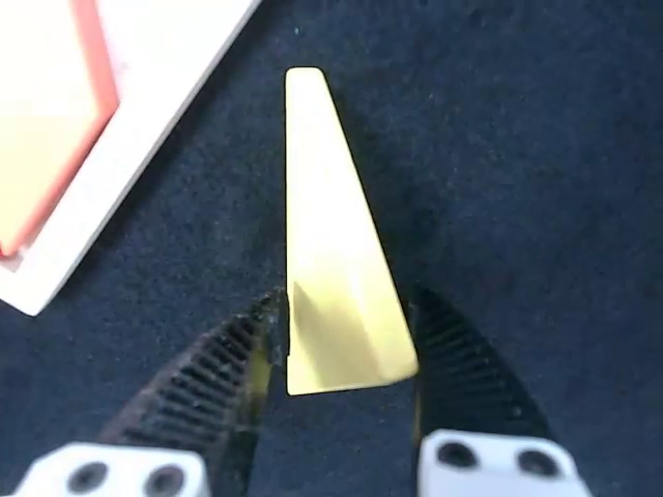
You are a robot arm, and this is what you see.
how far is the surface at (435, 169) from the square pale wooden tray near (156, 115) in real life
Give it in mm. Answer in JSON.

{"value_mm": 67}

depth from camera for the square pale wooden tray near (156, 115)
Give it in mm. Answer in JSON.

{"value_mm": 105}

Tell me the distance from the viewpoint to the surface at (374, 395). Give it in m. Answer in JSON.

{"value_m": 0.153}

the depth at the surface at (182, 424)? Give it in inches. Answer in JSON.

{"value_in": 3.3}

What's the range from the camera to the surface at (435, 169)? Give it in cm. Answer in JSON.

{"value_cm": 11.8}

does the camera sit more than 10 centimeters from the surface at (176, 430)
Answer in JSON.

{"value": false}

